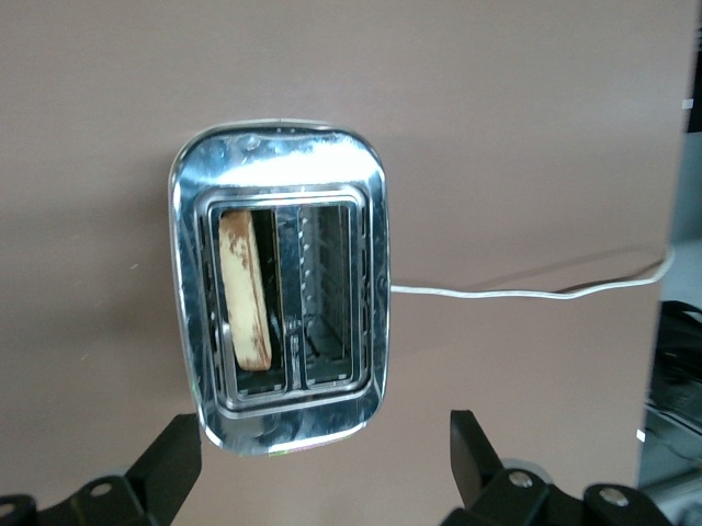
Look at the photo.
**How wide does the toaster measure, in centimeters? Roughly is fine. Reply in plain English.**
I'd put it at 15 centimetres.

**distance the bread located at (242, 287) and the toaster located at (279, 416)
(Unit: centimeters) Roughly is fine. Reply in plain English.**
That's roughly 11 centimetres.

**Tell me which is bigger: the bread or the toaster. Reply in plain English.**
The toaster.

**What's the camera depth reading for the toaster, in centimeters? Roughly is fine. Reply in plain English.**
Approximately 32 centimetres.

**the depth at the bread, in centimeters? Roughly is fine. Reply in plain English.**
It's about 29 centimetres away.

